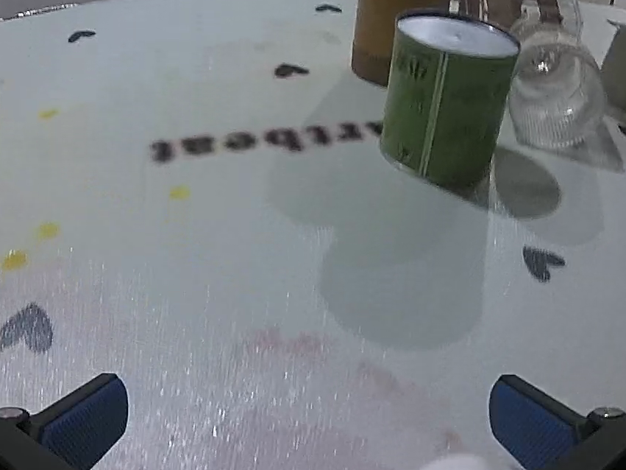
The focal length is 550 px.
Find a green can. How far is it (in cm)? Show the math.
Location: (446, 112)
Edges: (388, 86), (504, 113)
Span in pixels = √((504 − 388)² + (113 − 86)²) = 119 px
Real span ≈ 6.7 cm
Depth = focal length × real span / span in pixels = 550 × 6.7 / 119 = 31.0 cm
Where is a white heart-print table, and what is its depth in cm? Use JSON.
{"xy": [200, 230], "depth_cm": 27.1}
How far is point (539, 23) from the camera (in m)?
0.395
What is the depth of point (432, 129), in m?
0.292
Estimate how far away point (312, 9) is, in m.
0.530
